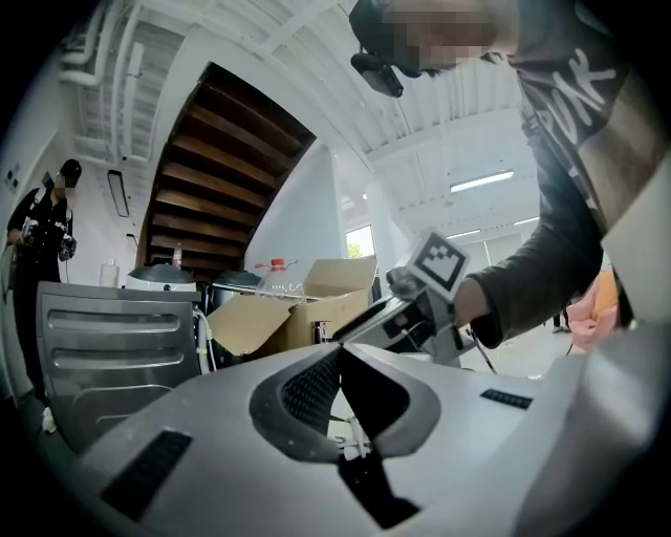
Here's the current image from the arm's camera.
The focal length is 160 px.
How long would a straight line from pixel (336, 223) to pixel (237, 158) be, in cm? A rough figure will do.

About 123 cm apart.

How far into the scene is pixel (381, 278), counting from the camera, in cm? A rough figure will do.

It's roughly 197 cm from the lens.

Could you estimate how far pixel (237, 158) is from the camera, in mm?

Roughly 1246 mm from the viewpoint.

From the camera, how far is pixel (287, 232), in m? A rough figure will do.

Approximately 1.67 m.

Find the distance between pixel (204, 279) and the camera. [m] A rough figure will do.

Maybe 1.89 m.

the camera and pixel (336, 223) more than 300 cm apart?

no

